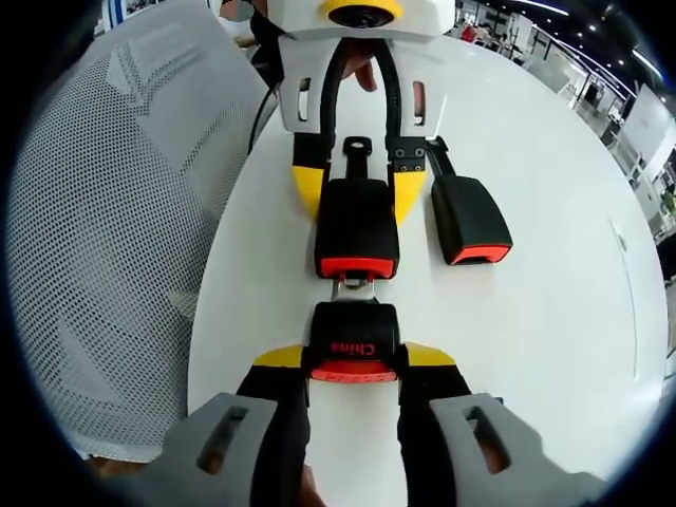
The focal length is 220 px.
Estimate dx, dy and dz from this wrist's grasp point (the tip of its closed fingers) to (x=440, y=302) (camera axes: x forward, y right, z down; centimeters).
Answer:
(1.6, 6.1, -2.8)

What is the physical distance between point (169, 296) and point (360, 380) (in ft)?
0.515

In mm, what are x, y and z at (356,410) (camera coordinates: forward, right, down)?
(110, 6, 94)

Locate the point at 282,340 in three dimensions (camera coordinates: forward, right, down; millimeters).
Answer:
(129, -40, 55)

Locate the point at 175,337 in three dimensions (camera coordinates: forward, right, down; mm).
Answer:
(129, -135, 67)

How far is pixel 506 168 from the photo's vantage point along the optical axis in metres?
0.213

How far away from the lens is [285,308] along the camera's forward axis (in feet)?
0.457

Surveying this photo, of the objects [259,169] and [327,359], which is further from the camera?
[259,169]

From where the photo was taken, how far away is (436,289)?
0.477ft

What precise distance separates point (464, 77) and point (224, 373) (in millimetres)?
671

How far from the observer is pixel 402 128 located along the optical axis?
113 mm

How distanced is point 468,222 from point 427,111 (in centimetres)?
7.7

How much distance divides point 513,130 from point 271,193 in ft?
1.315

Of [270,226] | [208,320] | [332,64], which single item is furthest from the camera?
[270,226]

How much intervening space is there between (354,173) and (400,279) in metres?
0.098

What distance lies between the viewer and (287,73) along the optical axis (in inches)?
3.52

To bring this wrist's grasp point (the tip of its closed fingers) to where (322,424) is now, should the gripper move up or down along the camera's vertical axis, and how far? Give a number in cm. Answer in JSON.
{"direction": "down", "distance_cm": 4.1}

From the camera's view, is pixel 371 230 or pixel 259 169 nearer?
pixel 371 230

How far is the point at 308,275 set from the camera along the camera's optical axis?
150 millimetres

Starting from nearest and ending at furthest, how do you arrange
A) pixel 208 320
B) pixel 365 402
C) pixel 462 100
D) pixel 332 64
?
pixel 332 64, pixel 365 402, pixel 208 320, pixel 462 100

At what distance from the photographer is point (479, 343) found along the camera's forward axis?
0.126 meters

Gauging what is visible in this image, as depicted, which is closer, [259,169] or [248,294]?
[248,294]

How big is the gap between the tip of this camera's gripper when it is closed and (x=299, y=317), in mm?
41

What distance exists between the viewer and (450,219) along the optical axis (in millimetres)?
143

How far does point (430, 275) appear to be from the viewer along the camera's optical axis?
5.92 inches

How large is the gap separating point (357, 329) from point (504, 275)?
129 mm

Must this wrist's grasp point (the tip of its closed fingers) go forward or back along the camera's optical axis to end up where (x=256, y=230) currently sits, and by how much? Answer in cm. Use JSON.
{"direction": "forward", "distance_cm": 4.1}
